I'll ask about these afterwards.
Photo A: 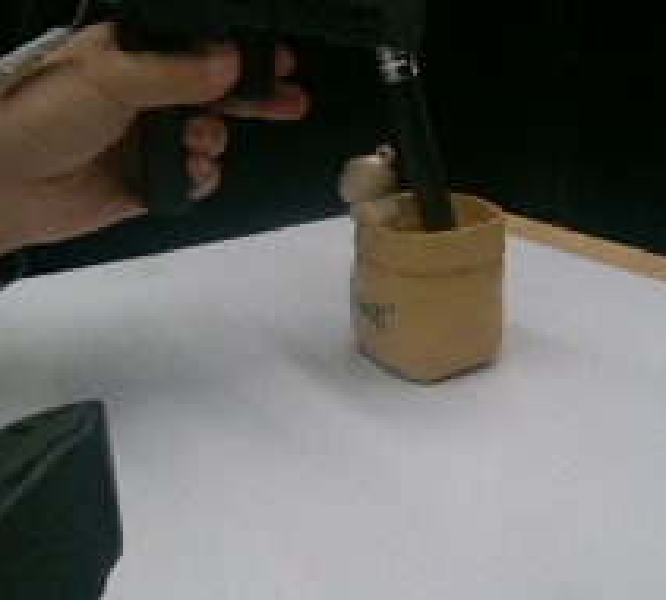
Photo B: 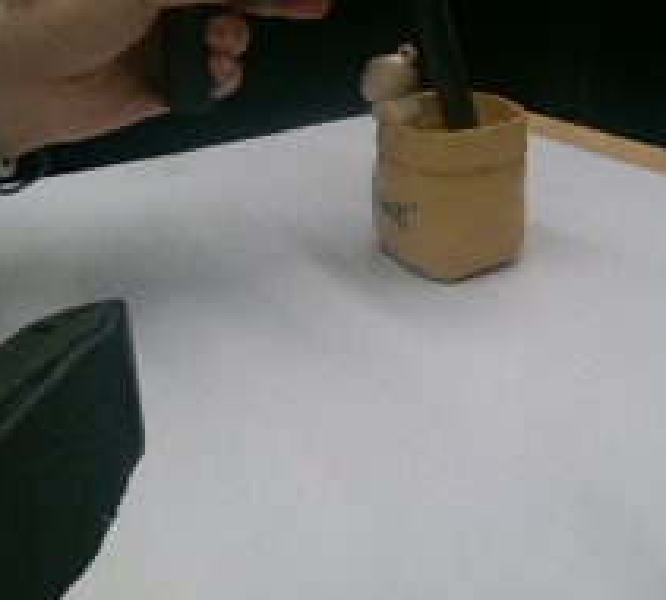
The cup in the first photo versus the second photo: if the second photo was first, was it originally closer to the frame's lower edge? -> no
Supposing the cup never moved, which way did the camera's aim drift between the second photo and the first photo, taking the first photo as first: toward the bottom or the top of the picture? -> the bottom
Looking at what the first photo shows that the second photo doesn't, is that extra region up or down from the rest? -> up
